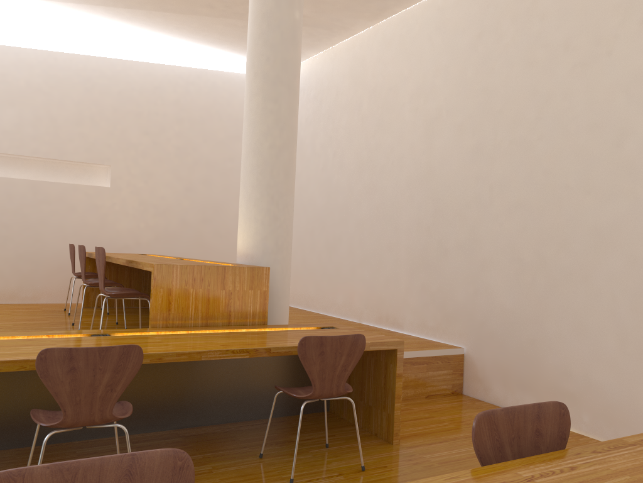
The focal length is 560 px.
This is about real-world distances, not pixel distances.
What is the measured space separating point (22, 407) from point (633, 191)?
3700 millimetres

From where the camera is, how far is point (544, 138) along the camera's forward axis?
3983 millimetres

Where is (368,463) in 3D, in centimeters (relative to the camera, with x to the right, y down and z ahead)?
(25, 117, 294)

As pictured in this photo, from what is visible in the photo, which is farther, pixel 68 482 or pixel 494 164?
pixel 494 164

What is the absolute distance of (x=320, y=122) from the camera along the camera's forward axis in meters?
6.84

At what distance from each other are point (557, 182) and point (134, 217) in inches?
192

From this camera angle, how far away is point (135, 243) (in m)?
6.80

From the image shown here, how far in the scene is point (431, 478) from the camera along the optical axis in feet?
4.10

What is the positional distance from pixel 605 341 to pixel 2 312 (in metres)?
5.20

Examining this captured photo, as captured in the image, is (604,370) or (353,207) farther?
(353,207)

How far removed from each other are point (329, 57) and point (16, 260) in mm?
4273

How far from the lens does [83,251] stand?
14.6 ft

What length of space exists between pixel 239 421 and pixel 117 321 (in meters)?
1.96

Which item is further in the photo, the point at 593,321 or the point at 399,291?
the point at 399,291

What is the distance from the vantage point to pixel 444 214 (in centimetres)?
484

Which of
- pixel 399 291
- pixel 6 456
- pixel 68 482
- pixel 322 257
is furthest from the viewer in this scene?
pixel 322 257

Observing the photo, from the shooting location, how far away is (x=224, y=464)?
283 centimetres

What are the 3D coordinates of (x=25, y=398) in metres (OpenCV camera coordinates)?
(-1.56, 0.83, 2.93)

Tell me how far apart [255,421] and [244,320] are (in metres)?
0.65

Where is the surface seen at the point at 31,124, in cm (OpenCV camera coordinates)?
(-324, -130, 623)

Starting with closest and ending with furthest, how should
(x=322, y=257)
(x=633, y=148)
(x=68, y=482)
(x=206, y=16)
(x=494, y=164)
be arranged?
1. (x=68, y=482)
2. (x=633, y=148)
3. (x=494, y=164)
4. (x=206, y=16)
5. (x=322, y=257)

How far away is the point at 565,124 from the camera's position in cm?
384

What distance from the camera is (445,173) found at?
15.9 ft
